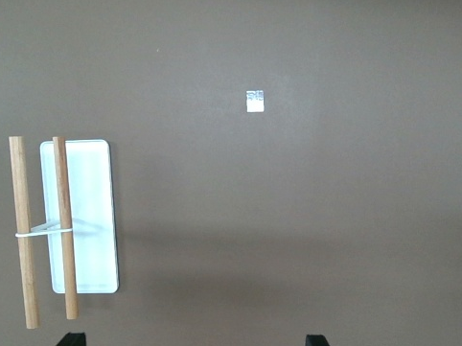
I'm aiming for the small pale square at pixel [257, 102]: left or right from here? right
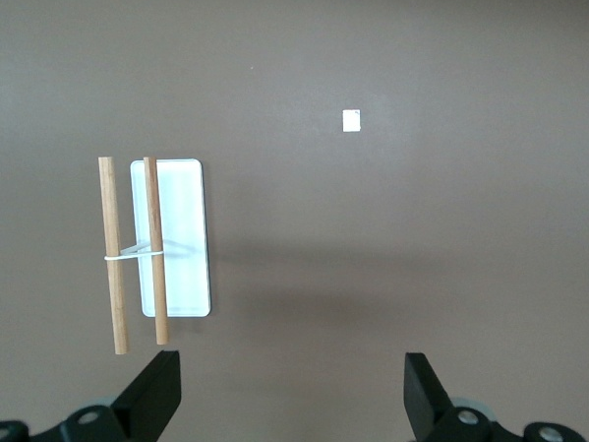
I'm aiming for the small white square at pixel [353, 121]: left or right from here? right
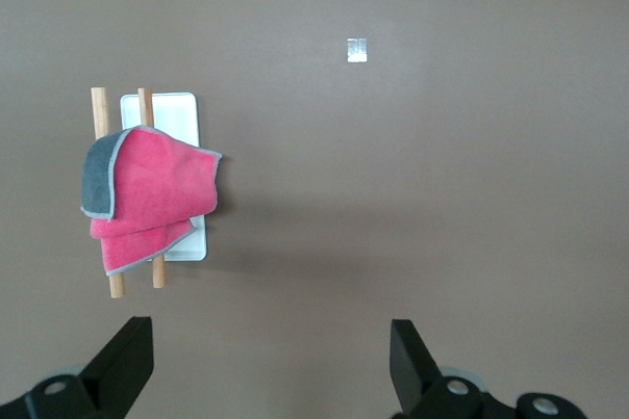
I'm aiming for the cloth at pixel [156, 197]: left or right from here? left
